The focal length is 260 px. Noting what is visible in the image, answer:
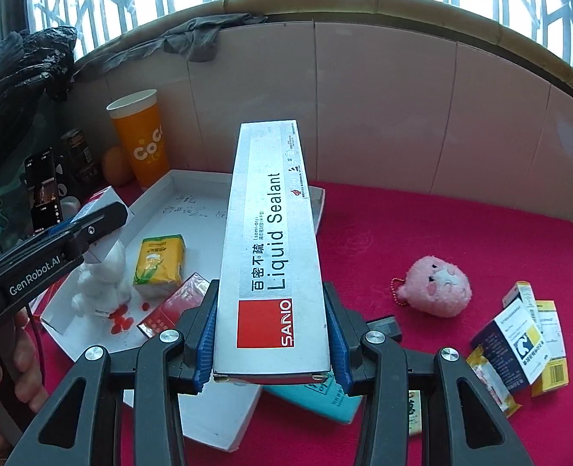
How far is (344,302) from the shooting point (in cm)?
25.5

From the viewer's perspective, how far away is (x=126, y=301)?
0.24 meters

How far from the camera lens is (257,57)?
0.983ft

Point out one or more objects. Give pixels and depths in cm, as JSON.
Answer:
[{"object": "long silver sealant box", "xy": [274, 255], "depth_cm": 10.8}]

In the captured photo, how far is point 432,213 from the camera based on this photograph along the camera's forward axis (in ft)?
1.14

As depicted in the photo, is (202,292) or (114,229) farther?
(202,292)

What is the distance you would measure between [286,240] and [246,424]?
147 mm

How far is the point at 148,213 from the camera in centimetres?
34.8

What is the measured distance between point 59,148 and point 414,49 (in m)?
0.64

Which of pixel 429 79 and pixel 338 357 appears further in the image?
pixel 429 79

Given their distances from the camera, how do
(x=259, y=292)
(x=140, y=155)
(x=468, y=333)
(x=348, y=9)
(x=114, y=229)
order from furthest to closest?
(x=140, y=155) > (x=348, y=9) > (x=468, y=333) > (x=114, y=229) > (x=259, y=292)

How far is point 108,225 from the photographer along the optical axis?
0.15m

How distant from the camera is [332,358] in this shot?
0.270 feet

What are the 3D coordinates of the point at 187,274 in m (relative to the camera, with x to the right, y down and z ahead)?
(-0.113, 0.048, 0.281)

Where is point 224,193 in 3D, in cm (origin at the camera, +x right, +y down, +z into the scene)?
(-9.2, -5.9, 37.6)

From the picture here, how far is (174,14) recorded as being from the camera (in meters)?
0.28

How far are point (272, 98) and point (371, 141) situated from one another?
15.7 centimetres

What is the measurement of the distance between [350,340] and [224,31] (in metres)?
0.39
